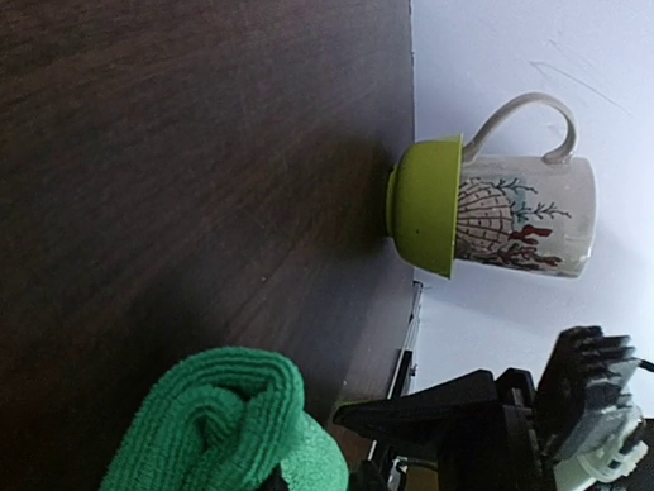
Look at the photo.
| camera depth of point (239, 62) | 4 inches |
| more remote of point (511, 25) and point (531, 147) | point (531, 147) |
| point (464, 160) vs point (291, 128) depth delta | 6 inches |
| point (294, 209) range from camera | 6 inches |
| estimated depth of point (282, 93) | 5 inches |
